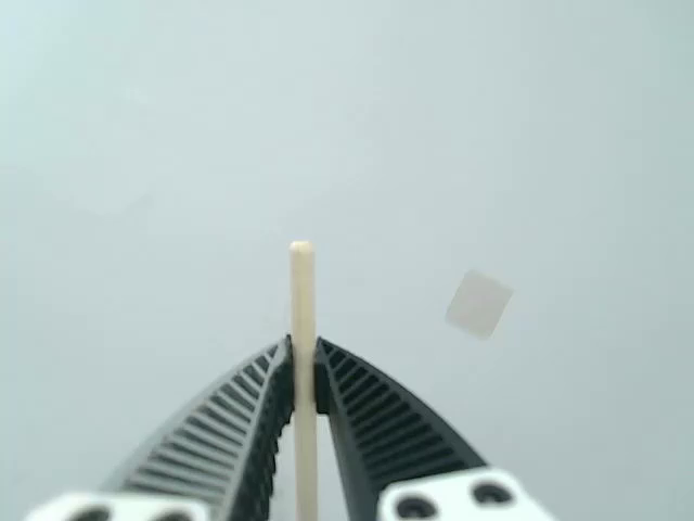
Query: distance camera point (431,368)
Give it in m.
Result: That's 0.529 m.
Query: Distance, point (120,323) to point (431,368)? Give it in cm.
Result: I'd say 32.6 cm.
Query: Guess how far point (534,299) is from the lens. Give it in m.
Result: Maybe 0.525 m.
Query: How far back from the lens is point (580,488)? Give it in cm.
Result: It's 55.7 cm away.
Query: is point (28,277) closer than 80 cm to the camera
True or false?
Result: True.
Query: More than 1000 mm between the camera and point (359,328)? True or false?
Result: False.
